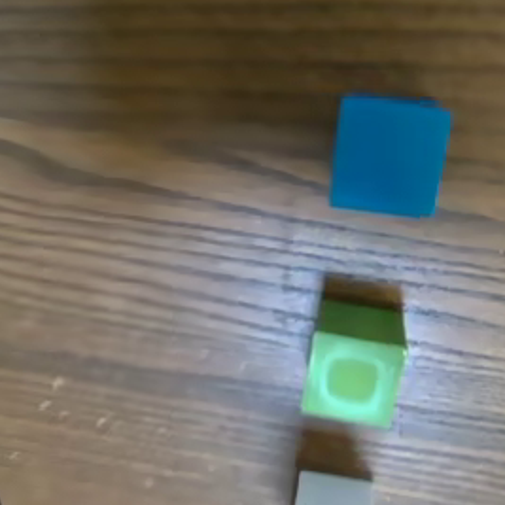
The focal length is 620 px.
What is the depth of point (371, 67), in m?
0.166
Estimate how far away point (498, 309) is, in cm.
18.8
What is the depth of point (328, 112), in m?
0.171
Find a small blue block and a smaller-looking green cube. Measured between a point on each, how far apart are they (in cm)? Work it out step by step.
Small blue block: at (394, 131), depth ≈ 14.5 cm
Smaller-looking green cube: at (360, 345), depth ≈ 16.6 cm
Offset in the image plane ≈ 5.1 cm
Depth offset = 16.6 - 14.5 = 2.1 cm
Total distance = √(offset in the image plane² + depth offset²) = √(5.1² + 2.1²) = 5.5 cm
